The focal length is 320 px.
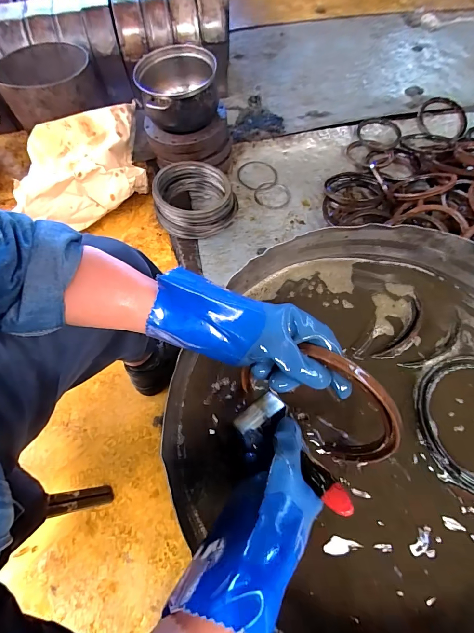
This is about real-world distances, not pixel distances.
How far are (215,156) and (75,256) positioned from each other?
2.564 ft

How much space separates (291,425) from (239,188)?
835 millimetres

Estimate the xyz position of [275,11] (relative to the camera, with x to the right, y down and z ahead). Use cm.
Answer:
(21.2, -166.0, 175.2)

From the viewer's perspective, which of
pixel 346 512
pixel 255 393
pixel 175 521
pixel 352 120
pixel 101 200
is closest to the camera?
pixel 346 512

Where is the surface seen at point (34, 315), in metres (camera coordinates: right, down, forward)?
(-0.189, -0.001, 0.300)

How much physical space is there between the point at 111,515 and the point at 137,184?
0.86 meters

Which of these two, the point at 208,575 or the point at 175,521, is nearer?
the point at 208,575

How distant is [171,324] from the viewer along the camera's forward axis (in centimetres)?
32.7

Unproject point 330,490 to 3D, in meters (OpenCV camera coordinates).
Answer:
(0.094, 0.176, 0.325)

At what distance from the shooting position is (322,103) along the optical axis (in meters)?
1.29

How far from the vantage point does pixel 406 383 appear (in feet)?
1.58

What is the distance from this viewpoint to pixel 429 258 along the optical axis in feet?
1.76

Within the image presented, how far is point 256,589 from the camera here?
237 mm

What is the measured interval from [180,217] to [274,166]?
43.1cm

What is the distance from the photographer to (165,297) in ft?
1.03

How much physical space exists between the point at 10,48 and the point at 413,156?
1.40 m

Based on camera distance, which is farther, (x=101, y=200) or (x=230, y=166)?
(x=230, y=166)

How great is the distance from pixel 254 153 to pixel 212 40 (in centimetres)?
45.3

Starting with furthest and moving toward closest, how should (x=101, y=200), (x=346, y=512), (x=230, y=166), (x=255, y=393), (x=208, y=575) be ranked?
1. (x=230, y=166)
2. (x=101, y=200)
3. (x=255, y=393)
4. (x=346, y=512)
5. (x=208, y=575)

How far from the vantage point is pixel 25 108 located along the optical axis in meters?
0.93

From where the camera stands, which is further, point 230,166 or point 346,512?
point 230,166

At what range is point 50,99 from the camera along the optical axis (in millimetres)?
903

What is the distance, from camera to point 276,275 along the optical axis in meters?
0.55
